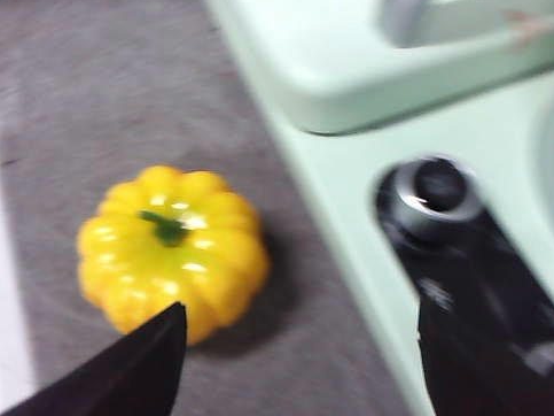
the spot at pixel (553, 28) z distance from camera	24 centimeters
camera range to the spot at pixel (396, 158)	24 centimeters
the spot at pixel (257, 109) compared to the spot at pixel (410, 98), nearer	the spot at pixel (410, 98)
distance camera to the spot at pixel (20, 200)	30 centimeters
